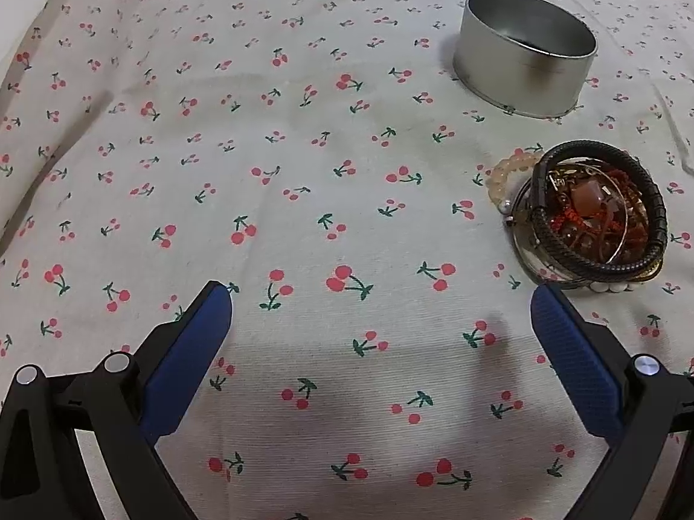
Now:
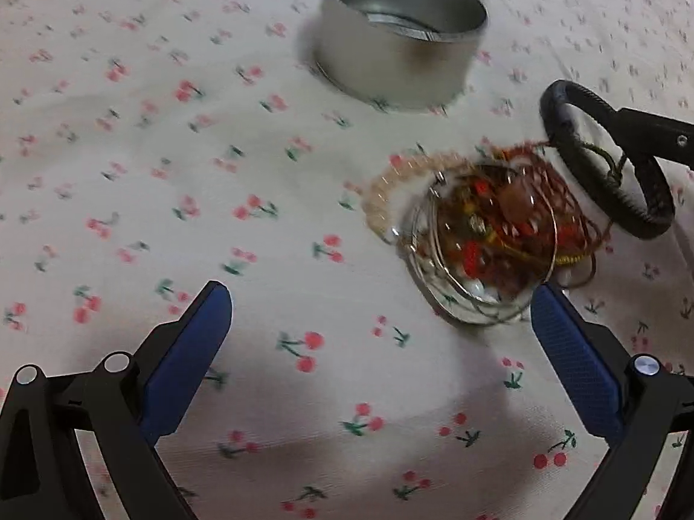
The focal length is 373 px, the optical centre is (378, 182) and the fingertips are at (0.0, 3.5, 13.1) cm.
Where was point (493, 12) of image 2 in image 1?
[601, 44]
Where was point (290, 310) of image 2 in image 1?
[427, 248]
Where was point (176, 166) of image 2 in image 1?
[336, 138]
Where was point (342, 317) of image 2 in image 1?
[466, 259]
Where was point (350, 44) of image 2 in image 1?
[487, 58]
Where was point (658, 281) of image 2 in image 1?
out of view
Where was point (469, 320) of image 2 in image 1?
[560, 283]
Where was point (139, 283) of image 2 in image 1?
[298, 217]
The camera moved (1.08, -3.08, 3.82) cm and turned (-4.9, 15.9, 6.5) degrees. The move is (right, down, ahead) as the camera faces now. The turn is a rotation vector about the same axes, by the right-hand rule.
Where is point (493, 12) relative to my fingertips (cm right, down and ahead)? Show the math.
Match in image 1: (601, 44)
Lens distortion: too large to triangulate
Depth: about 27.7 cm
Right of the camera: about 9.6 cm
Down from the camera: about -14.1 cm
Offset = (right, down, depth) - fingertips = (9.6, -14.1, 27.7) - (0.0, 3.5, 13.1) = (9.6, -17.6, 14.6) cm
Between the fingers? no
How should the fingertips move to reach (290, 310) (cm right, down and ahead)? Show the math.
Match in image 1: (427, 248)
Lens distortion: too large to triangulate
Depth: about 12.4 cm
Right of the camera: about -3.1 cm
Down from the camera: about 4.6 cm
Offset = (right, down, depth) - fingertips = (-3.1, 4.6, 12.4) - (0.0, 3.5, 13.1) = (-3.1, 1.1, -0.7) cm
Between the fingers? maybe
